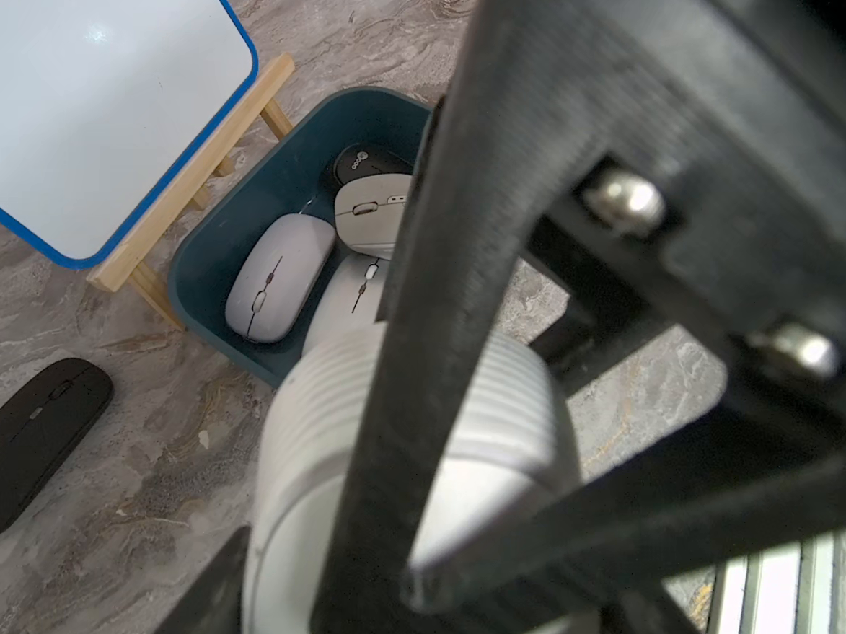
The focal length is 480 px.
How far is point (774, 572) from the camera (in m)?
0.295
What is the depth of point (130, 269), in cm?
30.8
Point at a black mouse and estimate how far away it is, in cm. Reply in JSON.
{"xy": [32, 433], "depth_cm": 31.7}
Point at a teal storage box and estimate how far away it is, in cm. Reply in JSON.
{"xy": [373, 115], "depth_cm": 42.6}
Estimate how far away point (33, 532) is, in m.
0.306
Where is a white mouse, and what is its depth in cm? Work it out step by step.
Location: (282, 268)
Edges: (246, 338), (307, 216)
Size in pixels = √((307 - 246)² + (338 - 216)²) = 136 px
True size ≈ 10.5 cm
Depth = focal length × true size / size in pixels = 480 × 10.5 / 136 = 37.1 cm
